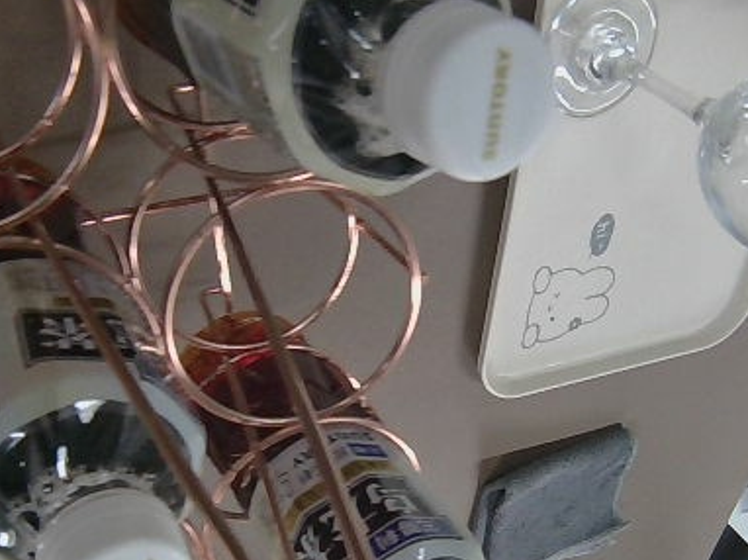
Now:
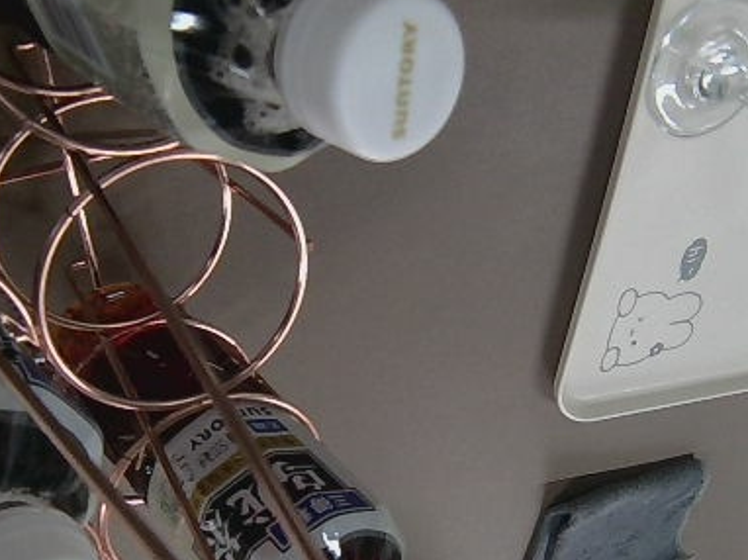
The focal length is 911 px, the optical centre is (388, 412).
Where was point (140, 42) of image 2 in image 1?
moved
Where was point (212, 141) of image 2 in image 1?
moved
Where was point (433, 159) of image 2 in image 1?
hidden
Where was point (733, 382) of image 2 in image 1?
[652, 351]
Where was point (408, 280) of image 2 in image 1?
[325, 270]
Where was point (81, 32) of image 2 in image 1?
moved
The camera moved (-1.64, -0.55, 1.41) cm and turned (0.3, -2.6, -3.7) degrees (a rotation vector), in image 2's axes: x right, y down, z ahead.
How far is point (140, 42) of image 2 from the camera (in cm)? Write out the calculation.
In image 1: it moved, so can't triangulate
Depth by eye ≈ 19.9 cm
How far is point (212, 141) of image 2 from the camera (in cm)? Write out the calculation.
In image 1: it moved, so can't triangulate
Depth by eye ≈ 21.9 cm
